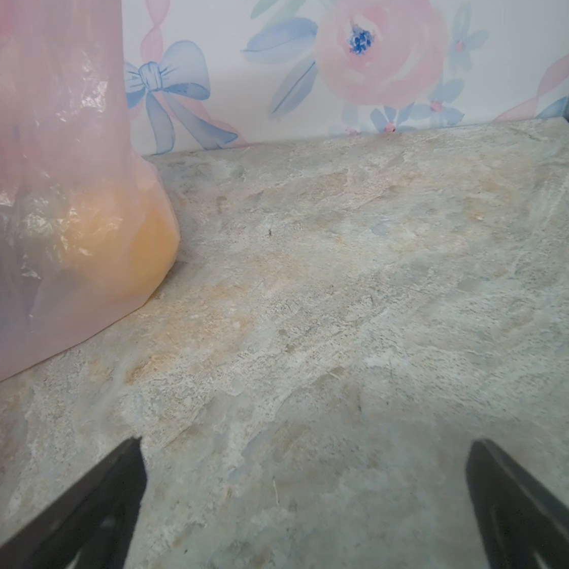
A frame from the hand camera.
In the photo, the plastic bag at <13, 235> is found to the left of the gripper.
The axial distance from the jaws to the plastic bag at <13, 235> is 12.3 cm.
